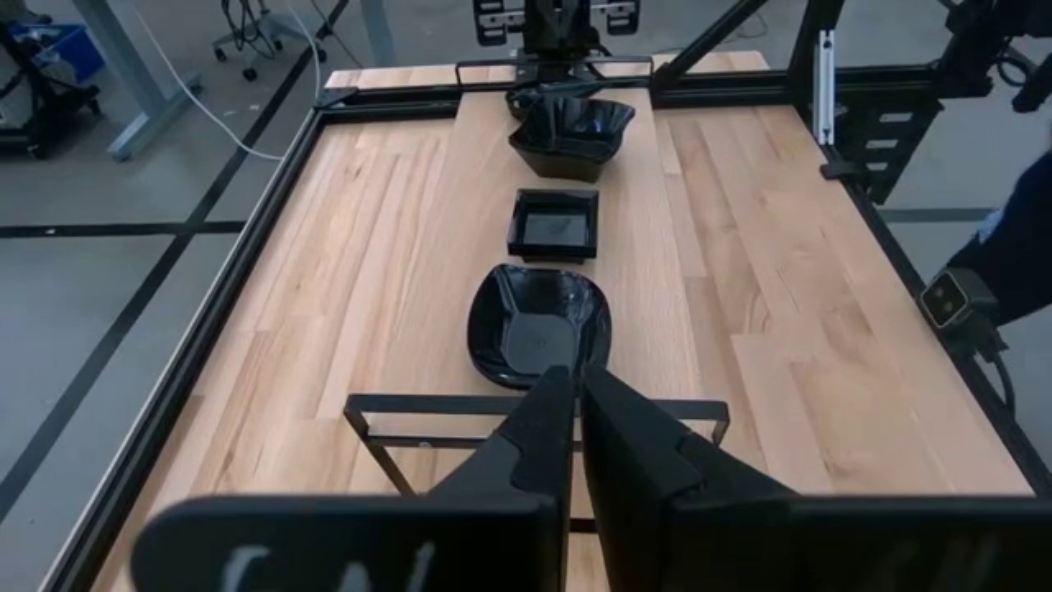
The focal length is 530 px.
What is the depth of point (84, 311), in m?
1.788
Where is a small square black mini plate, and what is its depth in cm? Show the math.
Location: (553, 232)
Edge pixels: (512, 224), (597, 227)
Apparent size = sqrt((597 - 512)^2 + (227 - 224)^2) = 85 px
Actual size: about 6.1 cm
Depth = focal length * actual size / apparent size = 530 * 6.1 / 85 = 38.0 cm
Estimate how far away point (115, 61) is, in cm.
239.8
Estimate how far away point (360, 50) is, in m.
2.939
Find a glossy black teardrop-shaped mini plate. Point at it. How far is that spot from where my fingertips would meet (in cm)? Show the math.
Where the fingertips would meet: pixel (579, 394), depth: about 11.0 cm
Glossy black teardrop-shaped mini plate: pixel (538, 319), depth: about 32.2 cm
Ahead = object depth - fingertip depth = 32.2 - 11.0 = 21.2 cm
Right of the fingertips: about -0.5 cm
Down from the fingertips: about -0.8 cm
Straight-line distance = sqrt(ahead^2 + right^2 + down^2) = sqrt(21.2^2 + (-0.5)^2 + (-0.8)^2) = 21.2 cm
